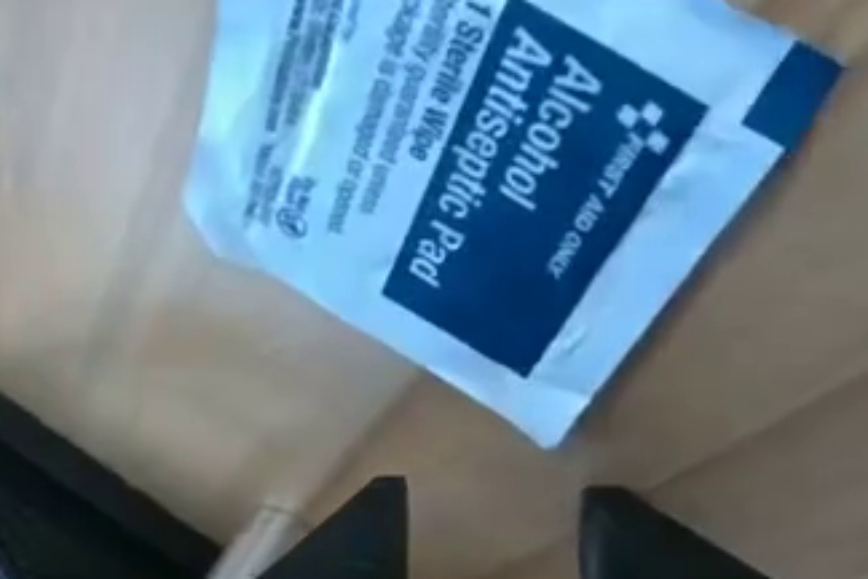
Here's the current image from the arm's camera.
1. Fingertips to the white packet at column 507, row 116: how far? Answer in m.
0.054 m
